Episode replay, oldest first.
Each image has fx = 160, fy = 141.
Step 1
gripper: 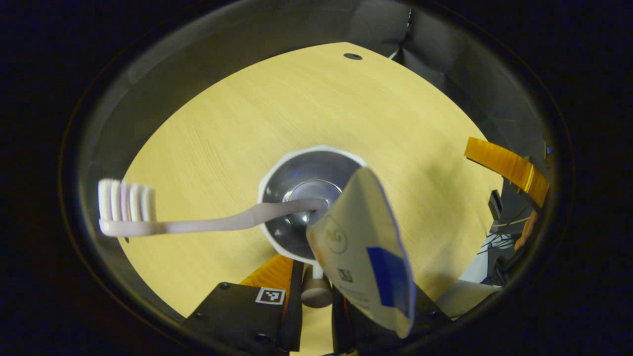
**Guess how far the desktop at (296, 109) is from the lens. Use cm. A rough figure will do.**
Relative to the camera, the desktop at (296, 109) sits at a depth of 25cm.

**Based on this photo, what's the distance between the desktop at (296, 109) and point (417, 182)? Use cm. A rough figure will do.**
distance from the desktop at (296, 109) to point (417, 182) is roughly 26cm

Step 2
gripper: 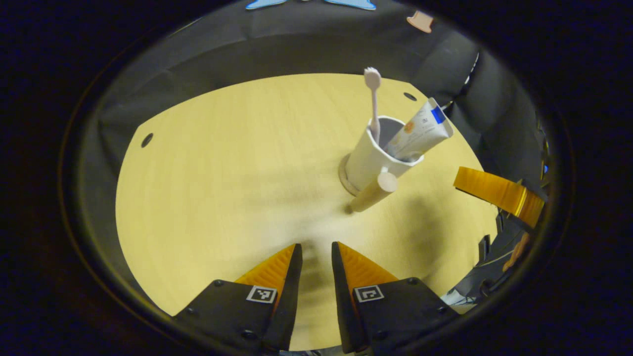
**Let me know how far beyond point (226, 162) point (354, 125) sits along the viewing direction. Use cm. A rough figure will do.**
Point (354, 125) sits deeper in the scene than point (226, 162), by 7cm.

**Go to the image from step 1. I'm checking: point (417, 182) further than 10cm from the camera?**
Yep

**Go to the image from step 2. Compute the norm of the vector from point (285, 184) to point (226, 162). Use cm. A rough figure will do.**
A string stretched from point (285, 184) to point (226, 162) would measure 12cm.

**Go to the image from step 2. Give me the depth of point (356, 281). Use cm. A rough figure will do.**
Measured from the camera, point (356, 281) is 8cm away.

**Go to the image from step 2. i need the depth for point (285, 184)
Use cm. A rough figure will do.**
Point (285, 184) lies at roughly 23cm from the camera.

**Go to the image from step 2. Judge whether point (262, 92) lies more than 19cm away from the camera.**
Yep

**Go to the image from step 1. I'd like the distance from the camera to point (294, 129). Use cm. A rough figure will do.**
The estimated depth of point (294, 129) from the camera is 24cm.

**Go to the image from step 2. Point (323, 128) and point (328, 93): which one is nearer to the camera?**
In the depth comparison of point (323, 128) and point (328, 93), the closer one is point (323, 128).

